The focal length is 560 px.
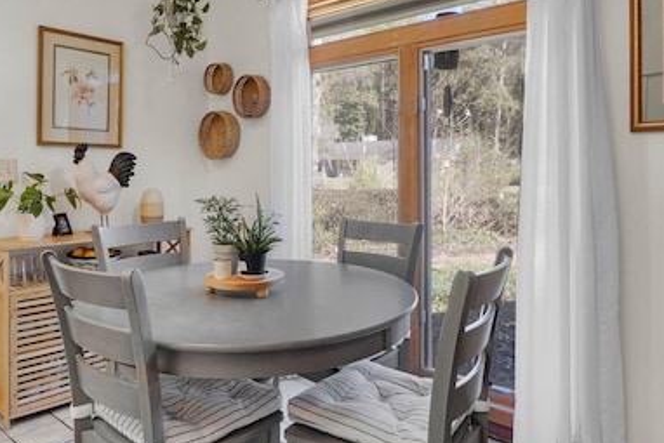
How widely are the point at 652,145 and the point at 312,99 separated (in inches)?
67.2

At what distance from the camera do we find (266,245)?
1.79 m

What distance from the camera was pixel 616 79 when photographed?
6.96ft

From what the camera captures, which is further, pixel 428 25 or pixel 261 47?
pixel 261 47

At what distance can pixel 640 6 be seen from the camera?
2.03 metres

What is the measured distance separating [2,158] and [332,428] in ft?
7.25

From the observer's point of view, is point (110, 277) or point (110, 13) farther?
point (110, 13)

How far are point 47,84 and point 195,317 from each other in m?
2.02

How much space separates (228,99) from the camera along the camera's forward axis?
141 inches

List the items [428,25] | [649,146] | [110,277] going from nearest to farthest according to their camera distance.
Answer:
[110,277], [649,146], [428,25]

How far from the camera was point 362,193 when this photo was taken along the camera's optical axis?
3026mm

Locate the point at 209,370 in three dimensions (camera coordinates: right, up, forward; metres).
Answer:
(-0.28, -0.34, 1.29)

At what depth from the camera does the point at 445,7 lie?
2.57 meters

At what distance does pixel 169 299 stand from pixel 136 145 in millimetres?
1928

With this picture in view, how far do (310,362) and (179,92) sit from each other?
264 cm

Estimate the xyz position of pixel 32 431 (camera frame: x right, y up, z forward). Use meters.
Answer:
(-1.34, -0.93, 2.48)

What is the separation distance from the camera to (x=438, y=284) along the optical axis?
9.33 feet

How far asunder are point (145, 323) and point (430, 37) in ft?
6.53

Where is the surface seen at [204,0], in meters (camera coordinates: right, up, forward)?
(-0.86, 1.48, 3.56)

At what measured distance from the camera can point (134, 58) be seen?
3.23 meters

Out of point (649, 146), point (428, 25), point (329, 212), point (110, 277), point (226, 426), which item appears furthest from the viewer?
point (329, 212)

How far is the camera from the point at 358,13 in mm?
2885
